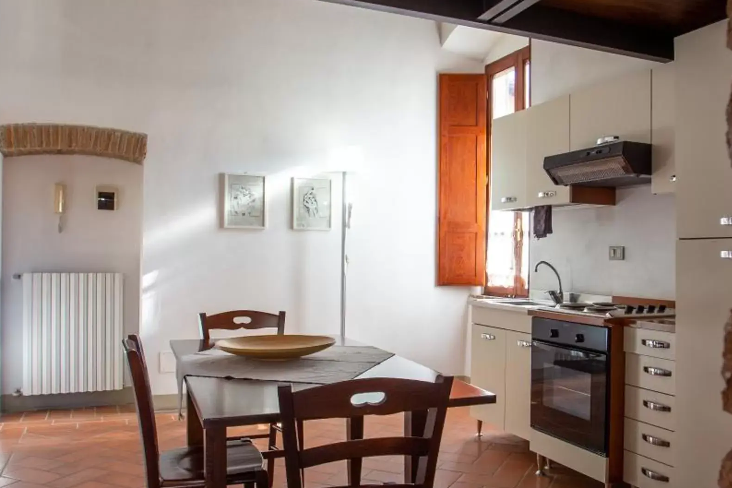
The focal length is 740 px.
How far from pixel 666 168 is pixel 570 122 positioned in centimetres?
84

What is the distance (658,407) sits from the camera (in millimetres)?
3310

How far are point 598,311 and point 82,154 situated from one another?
3.98 m

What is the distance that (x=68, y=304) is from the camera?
18.4 ft

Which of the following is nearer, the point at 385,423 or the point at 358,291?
the point at 385,423

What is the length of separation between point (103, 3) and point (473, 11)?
12.6ft

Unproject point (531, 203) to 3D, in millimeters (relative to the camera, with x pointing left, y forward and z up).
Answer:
(-1092, 4783, 264)

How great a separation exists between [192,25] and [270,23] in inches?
24.0

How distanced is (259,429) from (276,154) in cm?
220

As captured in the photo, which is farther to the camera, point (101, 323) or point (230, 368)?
point (101, 323)

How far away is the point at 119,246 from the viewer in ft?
19.1

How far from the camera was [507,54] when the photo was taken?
619 cm

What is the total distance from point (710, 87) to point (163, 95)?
4136 millimetres

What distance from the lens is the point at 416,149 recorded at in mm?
6443

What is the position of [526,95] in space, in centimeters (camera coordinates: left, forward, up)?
(-132, 600, 122)

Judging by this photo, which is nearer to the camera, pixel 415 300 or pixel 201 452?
pixel 201 452

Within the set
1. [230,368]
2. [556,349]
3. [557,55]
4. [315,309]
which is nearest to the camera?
[230,368]

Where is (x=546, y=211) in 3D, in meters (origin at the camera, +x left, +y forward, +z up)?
(-1.24, 4.95, 0.22)

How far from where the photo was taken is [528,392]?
4228mm

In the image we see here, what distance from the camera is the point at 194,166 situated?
19.2 ft

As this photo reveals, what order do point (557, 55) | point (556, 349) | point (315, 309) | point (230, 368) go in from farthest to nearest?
point (315, 309), point (557, 55), point (556, 349), point (230, 368)

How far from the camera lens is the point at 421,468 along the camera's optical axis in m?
2.25

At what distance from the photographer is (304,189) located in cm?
608
